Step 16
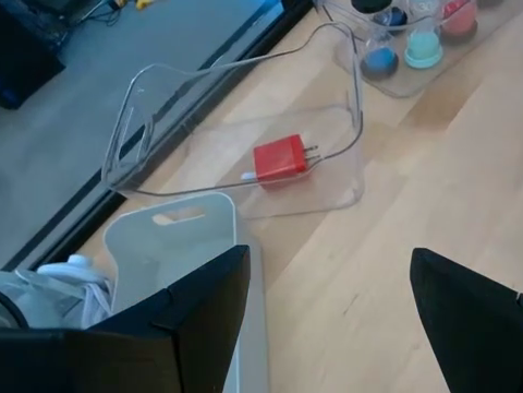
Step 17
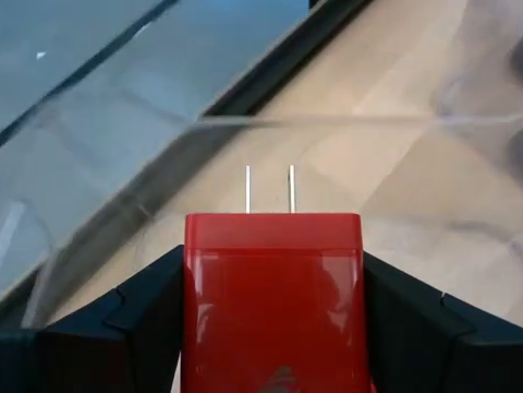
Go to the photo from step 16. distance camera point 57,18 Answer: 2.76 meters
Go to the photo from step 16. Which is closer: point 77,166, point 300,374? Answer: point 300,374
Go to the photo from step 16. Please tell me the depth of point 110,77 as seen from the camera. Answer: 2.27 meters
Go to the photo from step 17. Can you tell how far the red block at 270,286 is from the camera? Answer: 0.08 meters
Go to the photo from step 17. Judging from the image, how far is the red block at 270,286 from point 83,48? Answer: 1.83 meters
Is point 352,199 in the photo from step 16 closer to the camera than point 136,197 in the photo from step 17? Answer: no
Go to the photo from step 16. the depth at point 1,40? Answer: 2.28 meters
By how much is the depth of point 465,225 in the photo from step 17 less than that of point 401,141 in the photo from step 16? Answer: 0.17 meters
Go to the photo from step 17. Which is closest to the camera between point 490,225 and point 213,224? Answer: point 213,224
